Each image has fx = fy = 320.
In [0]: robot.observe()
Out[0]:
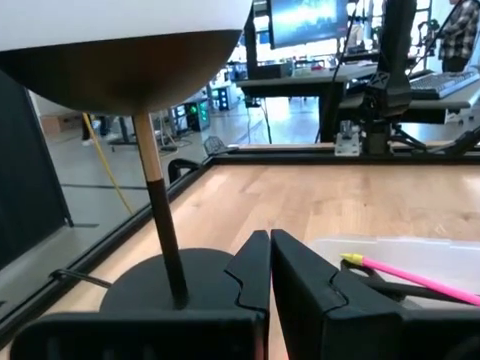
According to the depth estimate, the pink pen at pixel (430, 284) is 30.5 centimetres from the camera.
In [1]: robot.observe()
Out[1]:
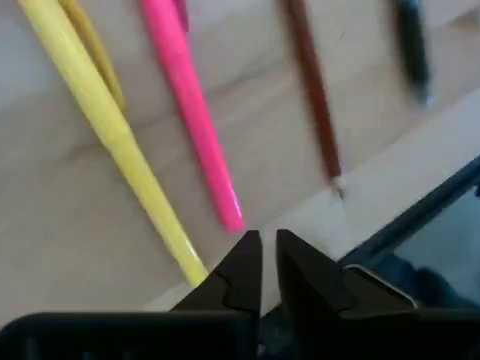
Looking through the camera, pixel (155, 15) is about 11.4 centimetres away.
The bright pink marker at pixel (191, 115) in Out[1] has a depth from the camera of 12.6 centimetres.
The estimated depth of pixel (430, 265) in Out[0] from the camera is 35.3 centimetres.
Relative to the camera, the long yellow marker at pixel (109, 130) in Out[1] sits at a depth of 11.5 centimetres.
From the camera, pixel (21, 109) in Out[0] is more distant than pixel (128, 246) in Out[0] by 158.8 centimetres.
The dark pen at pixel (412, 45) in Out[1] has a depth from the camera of 17.2 centimetres.
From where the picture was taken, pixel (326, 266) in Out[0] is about 7.7 centimetres away.
